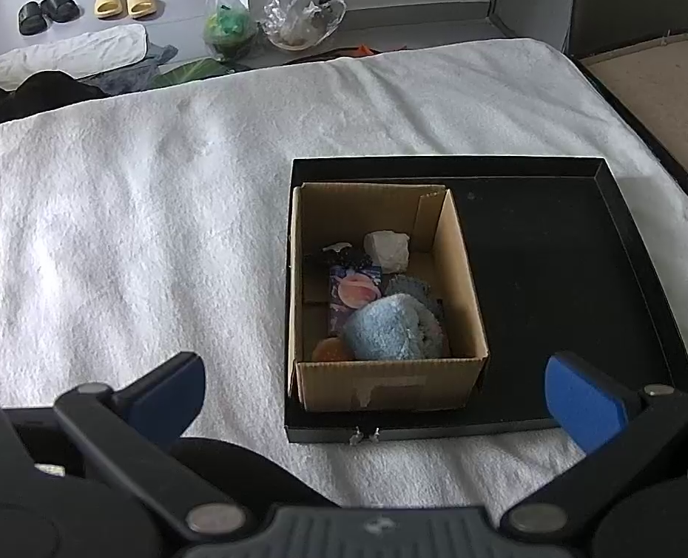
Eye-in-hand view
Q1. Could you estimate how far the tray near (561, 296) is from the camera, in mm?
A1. Maybe 544 millimetres.

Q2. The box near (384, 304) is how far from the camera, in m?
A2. Roughly 0.428 metres from the viewpoint.

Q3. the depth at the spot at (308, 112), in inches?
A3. Roughly 28.6 inches from the viewpoint.

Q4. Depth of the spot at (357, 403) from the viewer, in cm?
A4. 43.0 centimetres.

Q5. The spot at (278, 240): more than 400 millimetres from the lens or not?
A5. Yes

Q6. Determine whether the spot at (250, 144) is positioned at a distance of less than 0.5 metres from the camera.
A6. No

